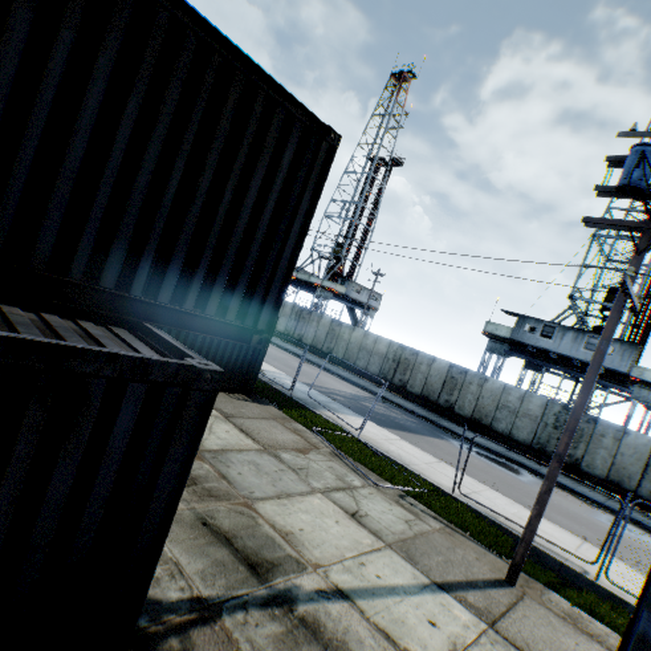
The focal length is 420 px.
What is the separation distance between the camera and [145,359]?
310 cm

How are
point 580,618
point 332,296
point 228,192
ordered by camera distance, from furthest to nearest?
point 332,296 > point 580,618 > point 228,192

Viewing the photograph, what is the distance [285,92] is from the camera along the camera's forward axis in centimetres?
493

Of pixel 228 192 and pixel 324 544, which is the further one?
pixel 324 544

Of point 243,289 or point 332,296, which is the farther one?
point 332,296

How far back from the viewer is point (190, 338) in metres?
13.0

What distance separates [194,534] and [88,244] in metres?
4.50

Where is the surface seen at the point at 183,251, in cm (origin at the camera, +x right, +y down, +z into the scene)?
(-154, -80, 461)

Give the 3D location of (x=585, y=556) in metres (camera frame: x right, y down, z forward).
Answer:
(6.95, 6.18, 11.25)

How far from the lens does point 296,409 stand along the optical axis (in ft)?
50.9

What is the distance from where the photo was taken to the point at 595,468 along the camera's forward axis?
21.4 metres

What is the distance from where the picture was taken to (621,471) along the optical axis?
2068 cm

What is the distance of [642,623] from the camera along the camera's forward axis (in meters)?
1.74

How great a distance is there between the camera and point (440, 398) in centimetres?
2743

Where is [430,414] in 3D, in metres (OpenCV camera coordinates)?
(6.45, 5.50, 26.08)

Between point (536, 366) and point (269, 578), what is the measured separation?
36.9 metres

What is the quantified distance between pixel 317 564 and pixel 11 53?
710cm

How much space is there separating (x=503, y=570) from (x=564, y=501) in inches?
419

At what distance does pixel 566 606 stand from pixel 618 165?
29.1 feet

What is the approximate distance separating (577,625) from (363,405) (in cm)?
1506

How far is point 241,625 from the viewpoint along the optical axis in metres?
4.92

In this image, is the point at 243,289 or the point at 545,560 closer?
the point at 243,289

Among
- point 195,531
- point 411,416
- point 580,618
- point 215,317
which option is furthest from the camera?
point 411,416
